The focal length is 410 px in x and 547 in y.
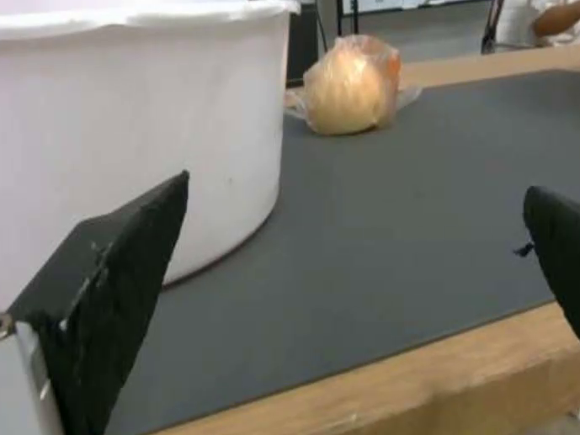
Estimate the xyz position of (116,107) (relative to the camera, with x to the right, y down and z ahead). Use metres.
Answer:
(-0.071, -0.034, 0.173)

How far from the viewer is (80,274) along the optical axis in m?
0.084

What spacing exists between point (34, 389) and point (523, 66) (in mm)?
785

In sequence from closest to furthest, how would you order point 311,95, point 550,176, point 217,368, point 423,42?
point 217,368
point 550,176
point 311,95
point 423,42

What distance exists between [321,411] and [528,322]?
3.62 inches

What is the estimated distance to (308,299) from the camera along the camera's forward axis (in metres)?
0.194

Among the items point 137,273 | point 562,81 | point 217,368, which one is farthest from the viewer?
point 562,81

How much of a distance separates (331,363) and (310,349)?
11mm

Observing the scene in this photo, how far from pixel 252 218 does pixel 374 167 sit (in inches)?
5.10

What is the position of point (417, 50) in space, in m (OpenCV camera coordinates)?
(0.943, -0.927, 2.911)

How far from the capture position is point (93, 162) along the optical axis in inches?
7.15

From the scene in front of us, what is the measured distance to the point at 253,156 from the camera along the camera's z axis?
22.4 centimetres

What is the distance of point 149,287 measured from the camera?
0.104 m

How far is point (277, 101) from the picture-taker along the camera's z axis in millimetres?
230

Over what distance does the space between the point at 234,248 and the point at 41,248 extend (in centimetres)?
9.2

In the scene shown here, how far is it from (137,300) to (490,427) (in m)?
0.126

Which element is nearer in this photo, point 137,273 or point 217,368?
point 137,273

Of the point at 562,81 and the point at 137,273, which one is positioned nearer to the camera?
the point at 137,273

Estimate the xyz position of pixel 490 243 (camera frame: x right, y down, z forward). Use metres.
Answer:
(0.111, 0.011, 0.219)

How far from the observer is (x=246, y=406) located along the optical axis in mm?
148

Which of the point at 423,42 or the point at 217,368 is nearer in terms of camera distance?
the point at 217,368

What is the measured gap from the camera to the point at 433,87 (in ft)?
1.885

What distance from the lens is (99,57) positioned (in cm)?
16.2
